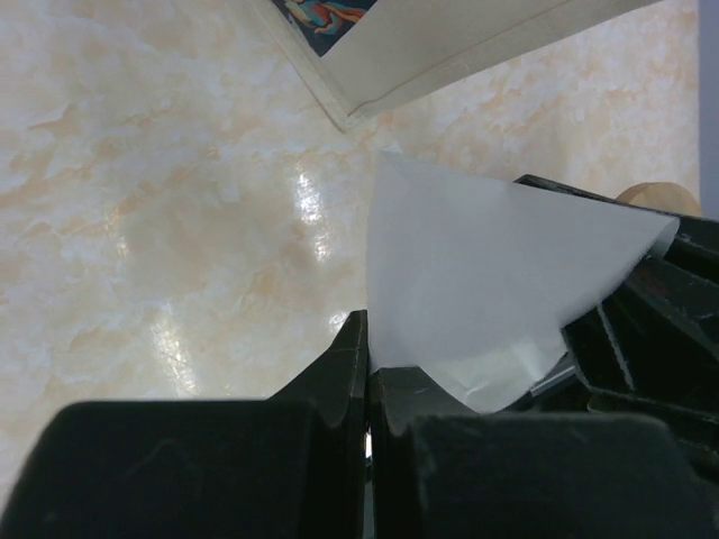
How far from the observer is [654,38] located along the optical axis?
0.466m

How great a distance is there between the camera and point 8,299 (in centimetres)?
25.1

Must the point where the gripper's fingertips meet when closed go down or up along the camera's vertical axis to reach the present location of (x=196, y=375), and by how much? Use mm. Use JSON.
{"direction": "down", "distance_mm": 55}

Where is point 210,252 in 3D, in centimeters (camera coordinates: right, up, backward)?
(-10.5, 1.2, -29.7)

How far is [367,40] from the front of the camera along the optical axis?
0.777 ft

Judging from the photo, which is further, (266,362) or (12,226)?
(266,362)

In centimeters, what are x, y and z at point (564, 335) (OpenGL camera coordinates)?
(7.3, -2.4, -16.0)

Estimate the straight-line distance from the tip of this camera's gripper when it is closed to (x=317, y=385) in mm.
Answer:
64

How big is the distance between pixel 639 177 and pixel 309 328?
41.2cm

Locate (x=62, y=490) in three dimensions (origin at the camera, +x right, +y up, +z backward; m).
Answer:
(-0.021, -0.015, -0.030)

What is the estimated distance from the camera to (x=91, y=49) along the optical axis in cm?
25.1

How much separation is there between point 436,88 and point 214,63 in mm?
145

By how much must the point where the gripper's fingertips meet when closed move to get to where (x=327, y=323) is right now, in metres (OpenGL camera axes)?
(-0.031, -0.023, -0.196)

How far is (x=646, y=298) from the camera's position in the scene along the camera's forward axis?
0.409ft

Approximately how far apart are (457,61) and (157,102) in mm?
183

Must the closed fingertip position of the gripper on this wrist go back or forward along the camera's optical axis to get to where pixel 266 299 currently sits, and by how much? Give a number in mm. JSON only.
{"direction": "forward", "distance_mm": 171}

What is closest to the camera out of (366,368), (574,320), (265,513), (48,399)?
(265,513)

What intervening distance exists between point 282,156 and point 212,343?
14.0cm

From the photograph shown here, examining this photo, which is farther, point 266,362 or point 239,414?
point 266,362

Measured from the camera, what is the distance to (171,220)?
0.284 meters

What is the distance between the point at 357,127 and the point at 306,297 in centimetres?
13.4

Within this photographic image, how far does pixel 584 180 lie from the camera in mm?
451

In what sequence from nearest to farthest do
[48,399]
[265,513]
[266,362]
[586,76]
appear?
1. [265,513]
2. [48,399]
3. [266,362]
4. [586,76]

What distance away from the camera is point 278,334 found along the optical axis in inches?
12.90

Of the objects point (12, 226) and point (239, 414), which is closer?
point (239, 414)

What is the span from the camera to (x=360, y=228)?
0.345 m

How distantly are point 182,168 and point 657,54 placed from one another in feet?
1.659
